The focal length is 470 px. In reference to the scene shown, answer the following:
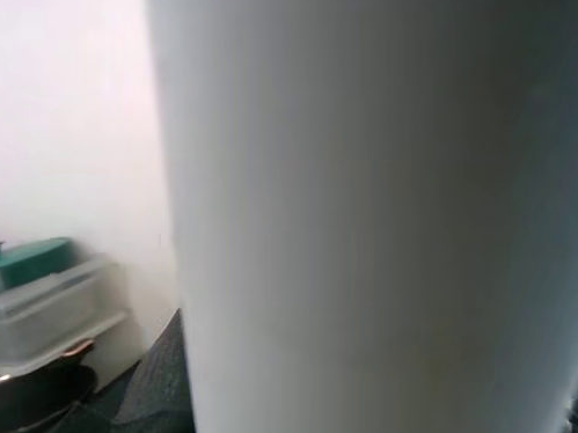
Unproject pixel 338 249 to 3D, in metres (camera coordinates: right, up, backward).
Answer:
(0.006, -0.004, -0.054)

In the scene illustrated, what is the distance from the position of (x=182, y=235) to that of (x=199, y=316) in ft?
0.037

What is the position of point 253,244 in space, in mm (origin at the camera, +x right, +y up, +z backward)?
(-4, -3, -57)

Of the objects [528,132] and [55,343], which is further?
[55,343]

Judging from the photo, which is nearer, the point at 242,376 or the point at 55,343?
the point at 242,376

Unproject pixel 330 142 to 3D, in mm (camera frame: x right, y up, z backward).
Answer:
(5, 8, -52)

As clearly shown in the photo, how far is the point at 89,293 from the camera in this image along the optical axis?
98.3 cm

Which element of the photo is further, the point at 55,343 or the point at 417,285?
the point at 55,343

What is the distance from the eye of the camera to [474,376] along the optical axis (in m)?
0.057

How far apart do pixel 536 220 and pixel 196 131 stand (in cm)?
4.0

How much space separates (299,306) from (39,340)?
0.954 m

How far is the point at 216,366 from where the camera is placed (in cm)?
6.4

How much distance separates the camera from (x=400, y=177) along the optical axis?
5.1cm

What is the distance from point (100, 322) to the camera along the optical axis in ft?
3.186

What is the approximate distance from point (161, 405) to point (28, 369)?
35.69 inches

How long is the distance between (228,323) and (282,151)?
0.023 m

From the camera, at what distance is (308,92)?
5.1cm

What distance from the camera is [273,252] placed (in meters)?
0.056

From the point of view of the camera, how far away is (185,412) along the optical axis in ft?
0.208

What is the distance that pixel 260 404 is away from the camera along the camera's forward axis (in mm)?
61

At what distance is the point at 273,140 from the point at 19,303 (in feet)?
3.073
